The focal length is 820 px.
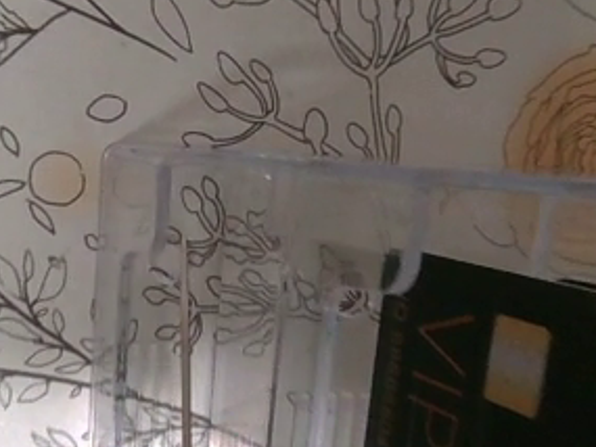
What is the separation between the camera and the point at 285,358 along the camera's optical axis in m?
0.144

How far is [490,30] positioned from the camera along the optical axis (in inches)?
5.85

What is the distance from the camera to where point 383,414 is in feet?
0.386

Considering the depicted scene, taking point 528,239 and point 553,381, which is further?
point 528,239

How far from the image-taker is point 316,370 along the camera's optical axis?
0.480ft

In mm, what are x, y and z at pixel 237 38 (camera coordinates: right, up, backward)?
(-10, 29, -136)

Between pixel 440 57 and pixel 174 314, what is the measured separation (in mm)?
62

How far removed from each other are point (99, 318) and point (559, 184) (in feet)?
0.278

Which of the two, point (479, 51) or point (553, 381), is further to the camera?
point (479, 51)

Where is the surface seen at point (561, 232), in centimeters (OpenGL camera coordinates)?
(4.6, -0.2, -15.3)

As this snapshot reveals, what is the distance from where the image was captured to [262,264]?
5.57 inches

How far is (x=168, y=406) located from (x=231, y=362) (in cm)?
1.3

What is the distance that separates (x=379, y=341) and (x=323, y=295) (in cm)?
2.7

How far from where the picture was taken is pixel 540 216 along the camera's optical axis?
153 millimetres

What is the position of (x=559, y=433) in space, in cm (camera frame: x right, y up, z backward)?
(2.9, -2.4, -9.4)

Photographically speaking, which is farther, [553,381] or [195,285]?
[195,285]

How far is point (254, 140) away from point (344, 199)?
19 millimetres

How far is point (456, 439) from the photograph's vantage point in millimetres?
106

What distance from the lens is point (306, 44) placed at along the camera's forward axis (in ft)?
0.459

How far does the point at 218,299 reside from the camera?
0.459ft
